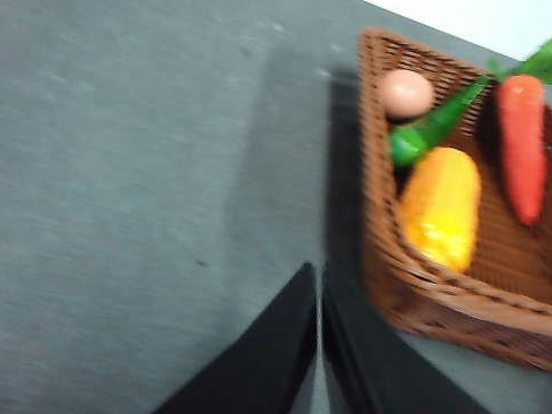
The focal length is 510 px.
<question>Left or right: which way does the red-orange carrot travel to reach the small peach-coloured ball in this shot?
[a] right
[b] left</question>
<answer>b</answer>
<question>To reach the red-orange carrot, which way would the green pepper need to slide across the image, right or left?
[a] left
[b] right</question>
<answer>b</answer>
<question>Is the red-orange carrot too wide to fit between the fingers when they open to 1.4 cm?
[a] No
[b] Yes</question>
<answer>b</answer>
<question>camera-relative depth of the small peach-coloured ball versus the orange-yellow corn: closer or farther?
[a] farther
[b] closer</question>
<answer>a</answer>
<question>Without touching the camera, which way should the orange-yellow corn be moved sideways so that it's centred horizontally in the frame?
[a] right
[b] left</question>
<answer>b</answer>
